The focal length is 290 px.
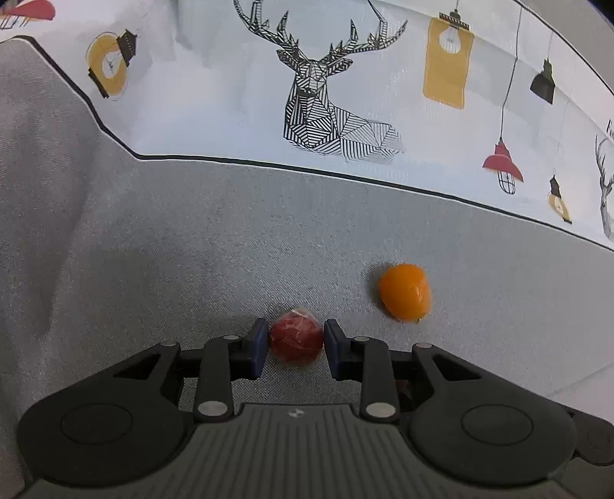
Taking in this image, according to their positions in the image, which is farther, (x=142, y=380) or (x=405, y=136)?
(x=405, y=136)

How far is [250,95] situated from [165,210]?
5.84 inches

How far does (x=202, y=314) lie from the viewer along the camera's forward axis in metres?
0.173

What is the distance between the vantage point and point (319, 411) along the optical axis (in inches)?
2.39

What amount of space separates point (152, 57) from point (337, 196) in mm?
244

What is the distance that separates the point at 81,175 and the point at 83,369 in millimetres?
141

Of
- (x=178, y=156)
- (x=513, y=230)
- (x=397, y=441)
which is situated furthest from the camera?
(x=513, y=230)

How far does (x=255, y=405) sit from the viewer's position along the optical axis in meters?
0.062

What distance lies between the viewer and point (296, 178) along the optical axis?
0.233 meters

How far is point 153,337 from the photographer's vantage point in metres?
0.161

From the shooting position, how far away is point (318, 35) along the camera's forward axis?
0.780 ft

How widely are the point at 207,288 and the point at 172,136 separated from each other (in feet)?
0.496

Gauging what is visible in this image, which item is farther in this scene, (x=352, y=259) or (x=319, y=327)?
(x=352, y=259)

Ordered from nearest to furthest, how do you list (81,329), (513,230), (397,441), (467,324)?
(397,441) → (81,329) → (467,324) → (513,230)

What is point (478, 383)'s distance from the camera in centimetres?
6.3

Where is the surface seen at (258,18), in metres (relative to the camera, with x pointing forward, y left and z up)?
(0.223, 0.043, 0.252)

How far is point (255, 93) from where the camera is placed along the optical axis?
255 millimetres

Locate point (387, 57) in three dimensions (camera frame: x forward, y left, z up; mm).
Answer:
(246, -96, 216)

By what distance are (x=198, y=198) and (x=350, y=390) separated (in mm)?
177

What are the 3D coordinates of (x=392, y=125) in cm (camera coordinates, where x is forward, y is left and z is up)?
(26.9, -9.9, 13.8)

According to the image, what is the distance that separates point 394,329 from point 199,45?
13.34 inches

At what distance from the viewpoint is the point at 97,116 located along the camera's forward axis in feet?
0.532

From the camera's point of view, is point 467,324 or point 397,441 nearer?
point 397,441
